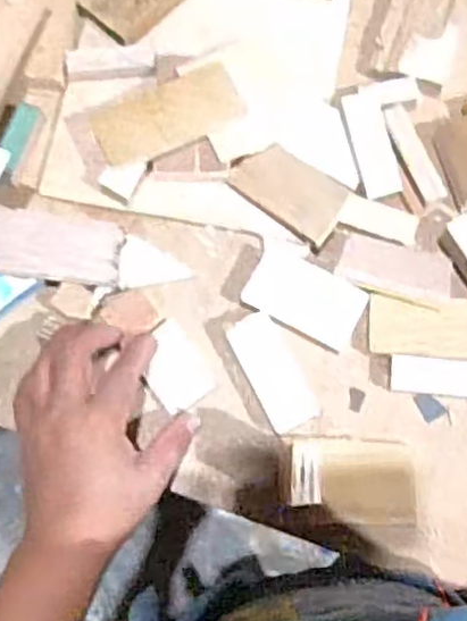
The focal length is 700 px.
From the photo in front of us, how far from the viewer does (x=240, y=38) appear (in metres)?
0.54

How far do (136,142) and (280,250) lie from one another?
12.5cm

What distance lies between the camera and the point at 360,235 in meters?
0.49

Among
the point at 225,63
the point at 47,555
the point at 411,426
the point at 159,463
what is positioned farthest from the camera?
the point at 225,63

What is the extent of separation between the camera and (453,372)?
1.552 feet

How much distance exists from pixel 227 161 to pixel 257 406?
0.17 meters

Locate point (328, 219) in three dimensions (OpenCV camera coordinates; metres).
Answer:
(0.066, -0.062, 0.489)

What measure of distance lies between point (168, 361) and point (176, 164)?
0.462 ft

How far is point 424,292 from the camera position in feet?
1.61

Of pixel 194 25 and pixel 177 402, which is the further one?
pixel 194 25

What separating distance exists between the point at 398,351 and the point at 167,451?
0.17m

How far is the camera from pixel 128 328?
48.0cm

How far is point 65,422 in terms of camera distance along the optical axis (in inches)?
16.30

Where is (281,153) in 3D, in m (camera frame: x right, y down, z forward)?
(0.034, -0.110, 0.505)

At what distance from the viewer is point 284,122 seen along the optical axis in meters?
0.52

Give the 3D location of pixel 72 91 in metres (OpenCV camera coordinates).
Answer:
(-0.119, -0.161, 0.537)

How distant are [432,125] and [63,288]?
297 millimetres

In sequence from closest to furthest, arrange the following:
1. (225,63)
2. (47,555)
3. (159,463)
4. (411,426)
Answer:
1. (47,555)
2. (159,463)
3. (411,426)
4. (225,63)

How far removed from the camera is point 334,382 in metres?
0.48

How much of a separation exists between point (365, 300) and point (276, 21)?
23.0 centimetres

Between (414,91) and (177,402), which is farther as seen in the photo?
(414,91)

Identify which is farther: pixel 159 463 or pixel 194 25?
pixel 194 25

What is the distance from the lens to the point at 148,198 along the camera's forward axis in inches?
20.02
